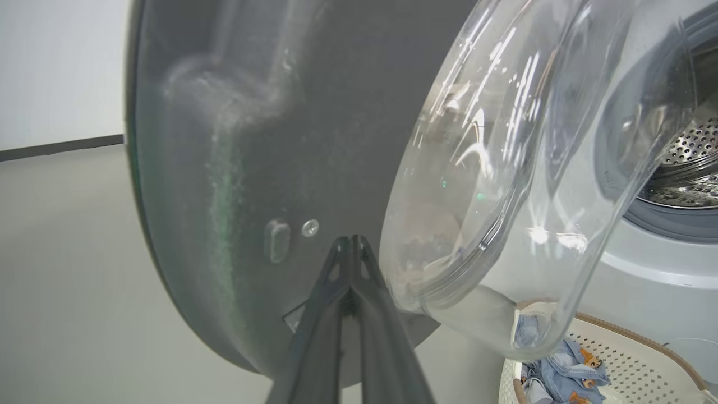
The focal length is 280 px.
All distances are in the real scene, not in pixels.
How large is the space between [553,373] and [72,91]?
1632 millimetres

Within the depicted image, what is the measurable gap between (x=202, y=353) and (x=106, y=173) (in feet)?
2.83

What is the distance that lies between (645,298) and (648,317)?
51 mm

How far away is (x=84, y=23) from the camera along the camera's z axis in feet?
2.98

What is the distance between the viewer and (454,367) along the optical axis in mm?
510

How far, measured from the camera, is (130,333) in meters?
0.56

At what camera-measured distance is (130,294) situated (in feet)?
2.07

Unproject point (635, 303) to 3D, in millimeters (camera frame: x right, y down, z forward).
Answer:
(491, 192, 466)

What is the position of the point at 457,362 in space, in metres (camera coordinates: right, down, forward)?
(0.189, 0.315, 0.518)

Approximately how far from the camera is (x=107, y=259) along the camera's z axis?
2.285 feet

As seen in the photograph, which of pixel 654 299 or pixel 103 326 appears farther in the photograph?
pixel 103 326

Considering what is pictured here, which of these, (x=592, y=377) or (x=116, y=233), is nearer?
(x=592, y=377)

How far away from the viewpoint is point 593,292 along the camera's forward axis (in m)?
0.49

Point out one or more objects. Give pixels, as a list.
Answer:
- dark baseboard [55, 147]
- glass bowl [505, 169]

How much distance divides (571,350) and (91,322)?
36.32 inches

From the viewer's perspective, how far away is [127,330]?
0.56 meters

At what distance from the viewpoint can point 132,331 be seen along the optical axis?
1.846 ft

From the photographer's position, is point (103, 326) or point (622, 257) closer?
point (622, 257)
